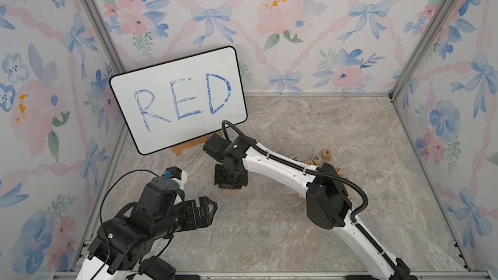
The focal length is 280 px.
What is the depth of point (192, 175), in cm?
98.6
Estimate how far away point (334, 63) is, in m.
1.149
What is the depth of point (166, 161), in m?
1.021
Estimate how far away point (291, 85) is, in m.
1.247
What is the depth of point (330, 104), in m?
1.207
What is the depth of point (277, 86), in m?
1.249
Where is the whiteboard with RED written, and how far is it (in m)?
(174, 102), 0.942 m
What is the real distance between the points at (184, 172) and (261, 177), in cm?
37.6
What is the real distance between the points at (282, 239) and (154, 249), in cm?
38.9
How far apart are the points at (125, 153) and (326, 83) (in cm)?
88.7
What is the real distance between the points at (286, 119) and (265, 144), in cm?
15.7
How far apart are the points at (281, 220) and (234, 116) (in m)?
0.421
